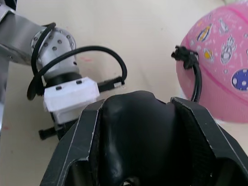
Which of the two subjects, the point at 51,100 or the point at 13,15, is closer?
the point at 51,100

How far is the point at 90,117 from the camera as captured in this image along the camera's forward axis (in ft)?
0.24

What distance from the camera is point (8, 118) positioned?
0.856 ft

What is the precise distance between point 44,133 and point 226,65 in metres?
0.25

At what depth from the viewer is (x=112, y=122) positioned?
7.3cm

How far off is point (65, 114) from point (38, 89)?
0.267 feet

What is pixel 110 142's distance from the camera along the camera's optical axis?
7.0 cm

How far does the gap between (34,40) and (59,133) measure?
0.437 ft

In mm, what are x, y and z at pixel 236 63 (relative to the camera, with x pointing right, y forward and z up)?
(129, 200, 34)

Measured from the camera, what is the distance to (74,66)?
0.24 metres

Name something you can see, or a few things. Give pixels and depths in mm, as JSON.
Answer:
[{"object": "handle", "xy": [136, 140], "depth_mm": 70}]

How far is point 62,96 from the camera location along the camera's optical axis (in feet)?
0.56

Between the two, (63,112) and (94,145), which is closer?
(94,145)

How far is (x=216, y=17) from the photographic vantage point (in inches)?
9.18

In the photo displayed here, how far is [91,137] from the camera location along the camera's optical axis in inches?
2.50

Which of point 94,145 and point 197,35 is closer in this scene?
point 94,145

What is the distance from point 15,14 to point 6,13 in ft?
0.04

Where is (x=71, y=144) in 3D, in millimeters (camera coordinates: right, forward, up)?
(-18, 61, -18)
